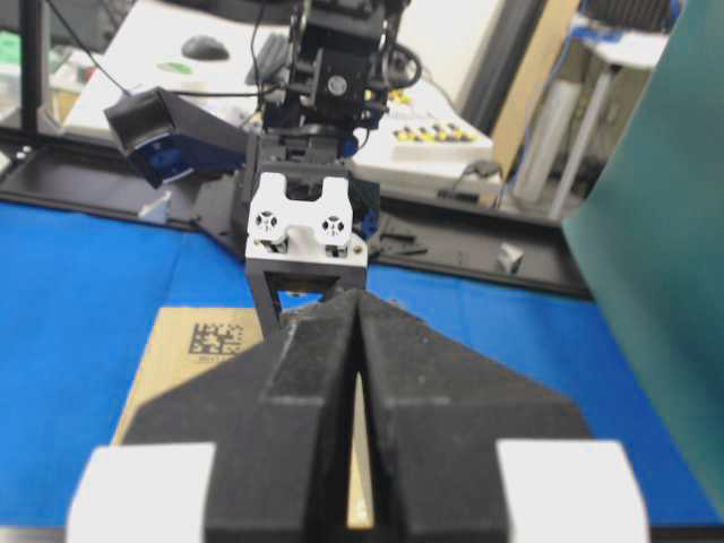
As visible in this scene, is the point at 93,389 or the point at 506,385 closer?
the point at 506,385

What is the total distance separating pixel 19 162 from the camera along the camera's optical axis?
2.753 feet

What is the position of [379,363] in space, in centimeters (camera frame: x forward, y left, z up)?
(10.7, -0.3, -1.2)

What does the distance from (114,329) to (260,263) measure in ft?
1.025

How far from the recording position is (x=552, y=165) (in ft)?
9.486

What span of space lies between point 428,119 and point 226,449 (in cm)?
127.9

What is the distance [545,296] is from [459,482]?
78.0cm

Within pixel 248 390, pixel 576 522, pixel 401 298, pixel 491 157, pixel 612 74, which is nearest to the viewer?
pixel 576 522

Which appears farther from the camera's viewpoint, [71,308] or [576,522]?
[71,308]

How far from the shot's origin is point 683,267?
2.234ft

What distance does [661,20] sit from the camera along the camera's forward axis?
2.492m

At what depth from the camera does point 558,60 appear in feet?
8.322

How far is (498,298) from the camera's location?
31.81 inches

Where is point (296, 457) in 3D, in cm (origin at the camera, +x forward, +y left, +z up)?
(7.9, 0.6, -1.9)

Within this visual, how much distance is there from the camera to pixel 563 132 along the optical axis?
272.3cm

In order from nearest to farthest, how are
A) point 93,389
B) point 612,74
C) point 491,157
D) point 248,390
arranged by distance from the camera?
point 248,390 → point 93,389 → point 491,157 → point 612,74

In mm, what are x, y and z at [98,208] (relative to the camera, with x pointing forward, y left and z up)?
(776, 272, 77)

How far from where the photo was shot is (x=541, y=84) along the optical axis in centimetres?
258.6

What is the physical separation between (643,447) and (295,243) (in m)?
0.430

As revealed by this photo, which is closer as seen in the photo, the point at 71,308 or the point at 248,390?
the point at 248,390

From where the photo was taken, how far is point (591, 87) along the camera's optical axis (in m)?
2.608

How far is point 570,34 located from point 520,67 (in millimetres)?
198

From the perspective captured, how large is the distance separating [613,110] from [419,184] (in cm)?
169.3
